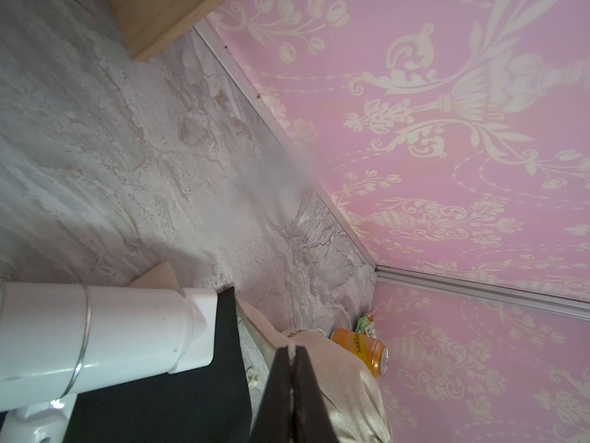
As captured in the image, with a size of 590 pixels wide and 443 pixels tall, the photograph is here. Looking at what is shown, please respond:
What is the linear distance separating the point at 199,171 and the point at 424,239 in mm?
520

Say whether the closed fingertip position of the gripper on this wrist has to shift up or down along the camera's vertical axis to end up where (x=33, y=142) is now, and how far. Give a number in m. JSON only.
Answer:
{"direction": "up", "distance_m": 0.103}

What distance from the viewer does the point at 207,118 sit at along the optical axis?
11.38 inches

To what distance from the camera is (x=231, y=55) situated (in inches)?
12.84

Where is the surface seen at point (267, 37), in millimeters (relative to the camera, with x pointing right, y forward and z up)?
(-34, 296, 208)

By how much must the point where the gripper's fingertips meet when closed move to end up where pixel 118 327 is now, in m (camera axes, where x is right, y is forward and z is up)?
(-0.120, 0.074, -0.019)

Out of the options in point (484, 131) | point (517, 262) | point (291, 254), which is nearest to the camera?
point (484, 131)

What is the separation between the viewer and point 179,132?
263mm

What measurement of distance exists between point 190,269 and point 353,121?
0.944ft

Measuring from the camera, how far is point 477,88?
270mm

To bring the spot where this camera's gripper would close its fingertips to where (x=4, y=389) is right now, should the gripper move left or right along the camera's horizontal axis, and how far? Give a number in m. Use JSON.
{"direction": "left", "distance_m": 0.149}

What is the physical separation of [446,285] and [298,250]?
0.537 metres

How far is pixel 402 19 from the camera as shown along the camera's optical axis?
23.8 cm

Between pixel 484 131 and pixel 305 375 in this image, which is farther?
pixel 484 131

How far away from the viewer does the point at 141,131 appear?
0.765 feet

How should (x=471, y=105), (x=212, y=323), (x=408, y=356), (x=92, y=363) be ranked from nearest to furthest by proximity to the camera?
(x=92, y=363) < (x=212, y=323) < (x=471, y=105) < (x=408, y=356)

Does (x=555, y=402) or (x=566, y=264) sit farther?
(x=555, y=402)

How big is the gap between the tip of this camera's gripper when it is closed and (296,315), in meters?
0.374

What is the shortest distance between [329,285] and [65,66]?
50.5 centimetres

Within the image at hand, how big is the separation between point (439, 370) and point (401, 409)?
144 millimetres

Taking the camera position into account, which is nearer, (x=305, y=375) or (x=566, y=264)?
(x=305, y=375)

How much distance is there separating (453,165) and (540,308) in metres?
0.528

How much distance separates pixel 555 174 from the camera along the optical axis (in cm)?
32.8

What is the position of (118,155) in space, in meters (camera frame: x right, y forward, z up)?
(-0.158, 0.220, 0.056)

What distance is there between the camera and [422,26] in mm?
238

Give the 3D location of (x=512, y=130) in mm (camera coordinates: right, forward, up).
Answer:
(258, 297, 101)

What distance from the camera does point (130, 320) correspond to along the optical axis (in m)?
0.177
